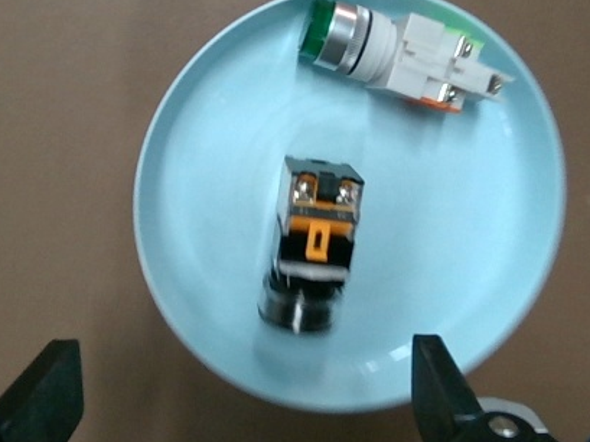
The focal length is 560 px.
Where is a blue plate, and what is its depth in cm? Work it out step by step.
Position in the image: (462, 204)
Endpoints: (151, 293), (545, 100)
Size in the image = √((545 - 151)² + (293 - 100)²) = 439 px
Actual size ≈ 18.5 cm
Depth = focal length × actual size / size in the image = 560 × 18.5 / 439 = 23.6 cm
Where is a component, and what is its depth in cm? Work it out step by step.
Position in the image: (414, 58)
Endpoints: (306, 22), (502, 86)
Size in the image = √((502 - 306)² + (86 - 22)²) = 206 px
Actual size ≈ 8.1 cm
Depth = focal length × actual size / size in the image = 560 × 8.1 / 206 = 22.0 cm
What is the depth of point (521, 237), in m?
0.26
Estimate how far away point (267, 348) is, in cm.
25.2
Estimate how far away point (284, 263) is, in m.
0.22
